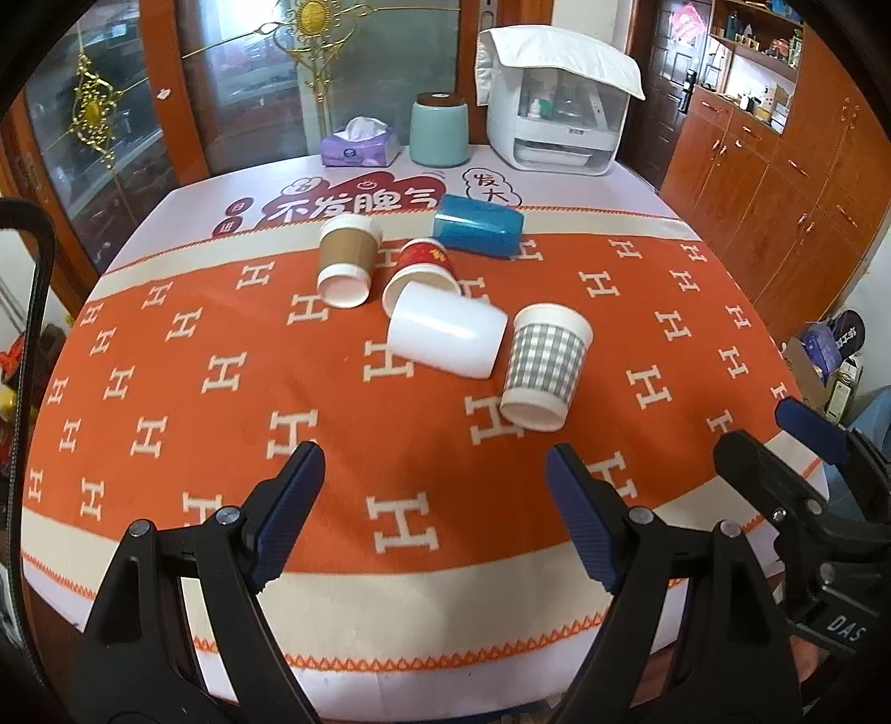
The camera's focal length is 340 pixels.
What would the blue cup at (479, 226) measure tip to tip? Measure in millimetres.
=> 104
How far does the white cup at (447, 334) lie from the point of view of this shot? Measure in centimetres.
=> 28.2
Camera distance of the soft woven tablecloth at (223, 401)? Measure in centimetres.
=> 28.4
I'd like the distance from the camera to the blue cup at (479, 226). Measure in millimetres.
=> 382
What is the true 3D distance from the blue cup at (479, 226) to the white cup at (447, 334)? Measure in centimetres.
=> 17.1
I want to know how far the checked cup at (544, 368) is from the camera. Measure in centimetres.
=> 25.0
